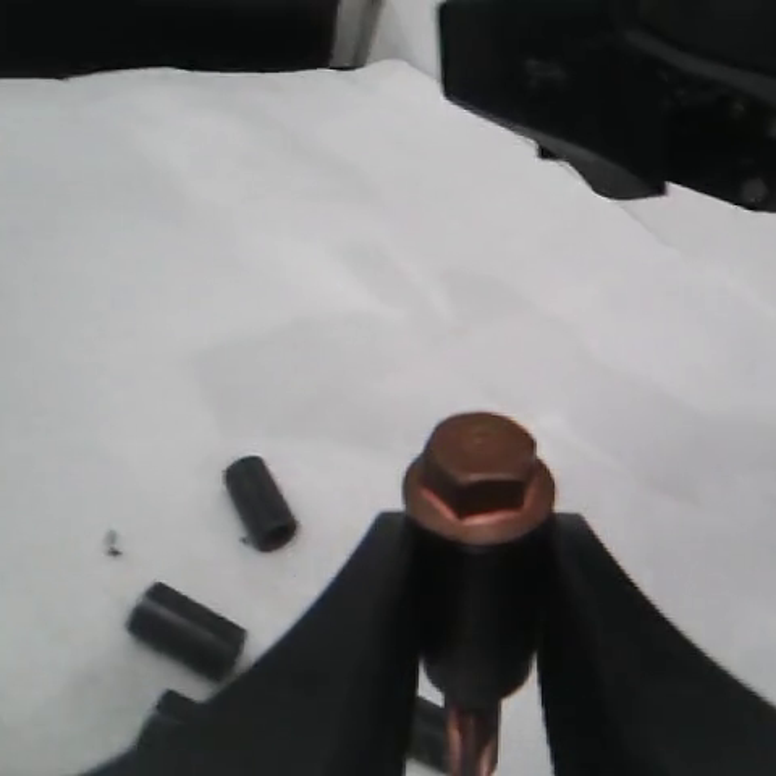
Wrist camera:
For this image, determine the depth of the copper bolt located at (477, 485). (in cm) Tell me briefly.
I'd estimate 9.8 centimetres.
Determine whether the copper bolt located at (477, 485) is narrower than 3.4 centimetres.
yes
